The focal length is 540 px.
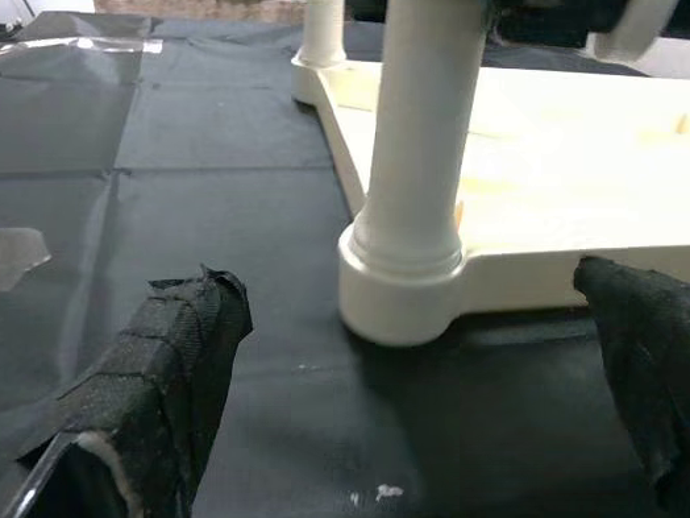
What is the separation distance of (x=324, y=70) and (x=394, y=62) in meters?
0.297

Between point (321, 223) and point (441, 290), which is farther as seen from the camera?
point (321, 223)

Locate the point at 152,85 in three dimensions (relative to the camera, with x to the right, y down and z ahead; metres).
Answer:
(-0.173, -0.156, 0.488)

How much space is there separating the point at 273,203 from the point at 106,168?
4.39 inches

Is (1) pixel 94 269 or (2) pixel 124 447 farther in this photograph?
(1) pixel 94 269

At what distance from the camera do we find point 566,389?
0.669 ft

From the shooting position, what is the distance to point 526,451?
18.0cm

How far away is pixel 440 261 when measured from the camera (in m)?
0.201

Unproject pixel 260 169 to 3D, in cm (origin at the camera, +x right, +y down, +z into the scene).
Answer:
(-5.5, -5.9, 35.6)

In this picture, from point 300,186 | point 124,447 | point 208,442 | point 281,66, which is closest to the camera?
point 124,447

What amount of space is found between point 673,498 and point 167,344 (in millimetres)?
72

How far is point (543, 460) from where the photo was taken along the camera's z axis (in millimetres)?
177

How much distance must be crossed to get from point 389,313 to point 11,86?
42.1 centimetres

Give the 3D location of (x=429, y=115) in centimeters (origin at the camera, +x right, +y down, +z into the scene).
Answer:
(2.7, -4.6, 16.9)

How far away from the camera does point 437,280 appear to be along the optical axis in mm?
203

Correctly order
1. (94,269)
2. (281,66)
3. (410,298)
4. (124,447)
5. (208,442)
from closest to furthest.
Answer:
(124,447) < (208,442) < (410,298) < (94,269) < (281,66)

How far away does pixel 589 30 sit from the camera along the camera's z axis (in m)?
0.135

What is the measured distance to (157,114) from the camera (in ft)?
1.401

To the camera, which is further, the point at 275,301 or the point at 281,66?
the point at 281,66

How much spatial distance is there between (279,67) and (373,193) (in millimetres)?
428

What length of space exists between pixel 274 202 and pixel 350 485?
0.617 feet

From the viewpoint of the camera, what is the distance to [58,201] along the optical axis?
300mm

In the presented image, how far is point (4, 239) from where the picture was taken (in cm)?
26.5
